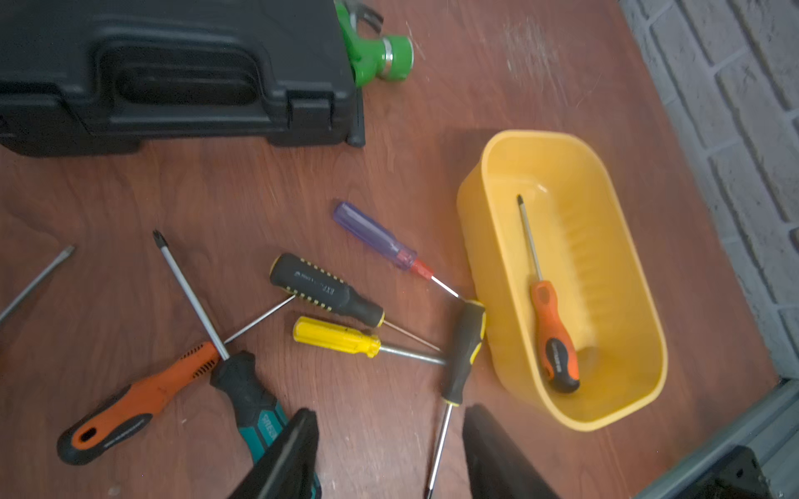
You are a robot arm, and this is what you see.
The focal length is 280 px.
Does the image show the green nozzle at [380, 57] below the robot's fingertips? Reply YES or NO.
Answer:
NO
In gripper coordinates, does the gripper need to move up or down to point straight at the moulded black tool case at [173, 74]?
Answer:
up
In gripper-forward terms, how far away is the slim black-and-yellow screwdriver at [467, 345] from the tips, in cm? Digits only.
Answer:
11.9
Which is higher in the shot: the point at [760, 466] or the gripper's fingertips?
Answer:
the gripper's fingertips
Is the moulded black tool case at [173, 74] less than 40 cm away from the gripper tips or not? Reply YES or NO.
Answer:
YES
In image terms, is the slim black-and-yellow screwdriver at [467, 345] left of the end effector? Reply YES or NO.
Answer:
NO
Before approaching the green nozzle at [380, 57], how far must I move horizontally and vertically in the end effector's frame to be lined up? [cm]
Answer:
left 1.3 / up 12.8
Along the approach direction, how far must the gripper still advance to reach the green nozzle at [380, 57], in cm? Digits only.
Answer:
26.6
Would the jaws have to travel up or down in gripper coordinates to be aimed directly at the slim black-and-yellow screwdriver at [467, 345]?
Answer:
down
